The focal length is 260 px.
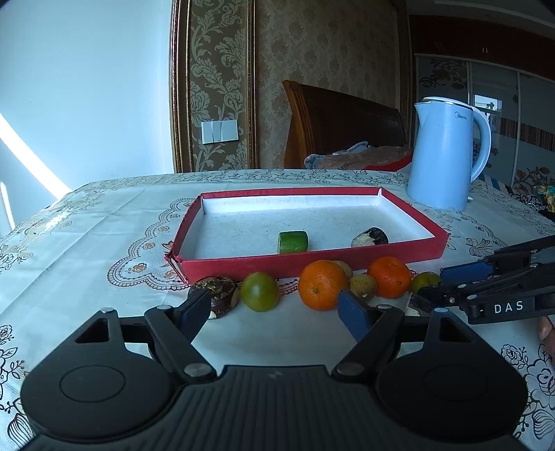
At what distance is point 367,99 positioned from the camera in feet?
6.220

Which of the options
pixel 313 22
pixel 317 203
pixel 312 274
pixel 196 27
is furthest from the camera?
pixel 313 22

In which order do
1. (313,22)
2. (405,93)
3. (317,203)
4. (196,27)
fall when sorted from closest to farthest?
(317,203) → (196,27) → (313,22) → (405,93)

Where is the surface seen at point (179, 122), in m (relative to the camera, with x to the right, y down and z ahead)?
(-0.349, -0.398, 0.854)

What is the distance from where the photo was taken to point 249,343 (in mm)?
182

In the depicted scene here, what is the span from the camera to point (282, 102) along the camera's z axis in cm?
125.7

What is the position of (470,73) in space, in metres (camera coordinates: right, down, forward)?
(2.608, -2.089, 2.212)

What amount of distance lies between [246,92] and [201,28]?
1.191ft

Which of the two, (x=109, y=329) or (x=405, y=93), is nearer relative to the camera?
(x=109, y=329)

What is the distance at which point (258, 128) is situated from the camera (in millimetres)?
1179

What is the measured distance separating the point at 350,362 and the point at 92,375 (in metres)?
0.070

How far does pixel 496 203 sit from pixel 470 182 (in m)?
0.189

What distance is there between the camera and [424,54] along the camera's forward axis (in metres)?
2.540

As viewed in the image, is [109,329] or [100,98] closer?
[109,329]

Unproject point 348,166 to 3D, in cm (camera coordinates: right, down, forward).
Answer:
(34.4, -29.8, 114.9)

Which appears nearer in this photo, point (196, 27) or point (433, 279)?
point (433, 279)

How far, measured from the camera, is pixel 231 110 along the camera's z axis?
1.004 meters

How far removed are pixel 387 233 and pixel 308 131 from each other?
1.052 meters

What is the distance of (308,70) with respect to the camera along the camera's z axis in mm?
1317

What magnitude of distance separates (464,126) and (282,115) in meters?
1.037

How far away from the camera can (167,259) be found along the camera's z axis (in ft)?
0.752

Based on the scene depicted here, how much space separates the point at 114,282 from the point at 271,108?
3.917 feet

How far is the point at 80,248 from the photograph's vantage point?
0.303m
